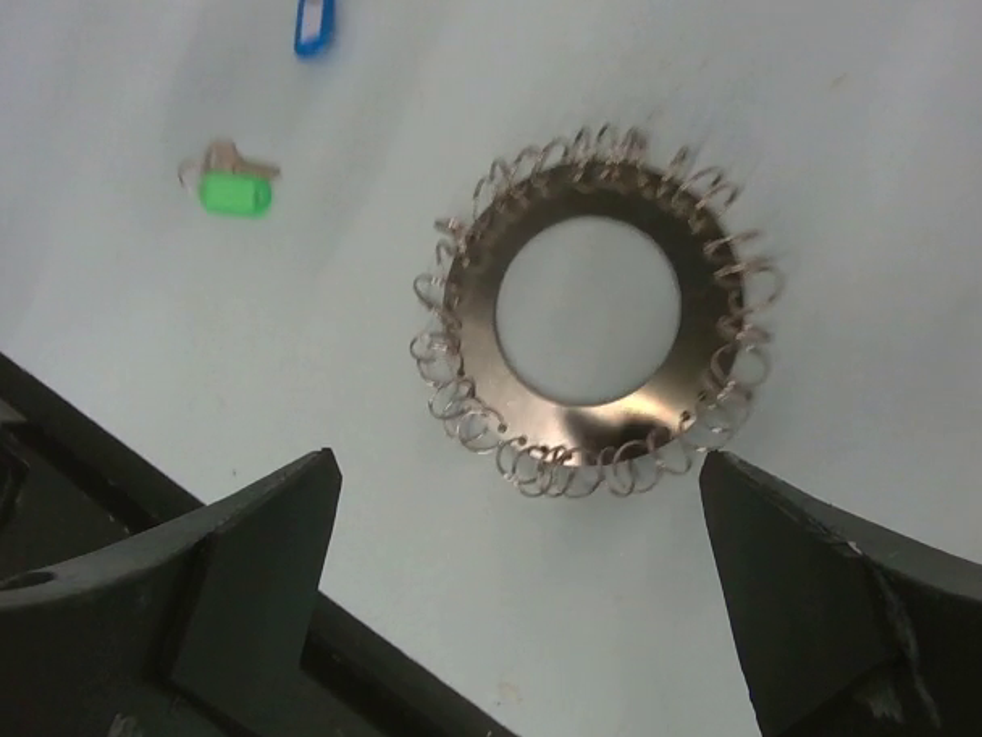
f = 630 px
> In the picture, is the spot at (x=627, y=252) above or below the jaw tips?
The spot at (x=627, y=252) appears above the jaw tips in the picture.
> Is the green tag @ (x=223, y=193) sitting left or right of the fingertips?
That's left.
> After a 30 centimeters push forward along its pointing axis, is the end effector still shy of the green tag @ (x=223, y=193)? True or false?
False.
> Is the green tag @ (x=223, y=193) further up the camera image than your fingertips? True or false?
True.
